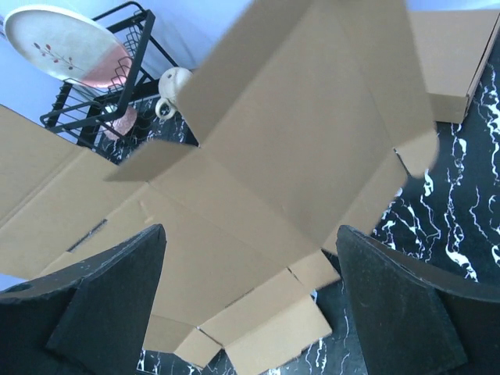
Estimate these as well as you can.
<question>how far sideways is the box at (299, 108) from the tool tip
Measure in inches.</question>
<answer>1.9 inches to the right</answer>
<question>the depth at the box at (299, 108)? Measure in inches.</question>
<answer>12.1 inches</answer>
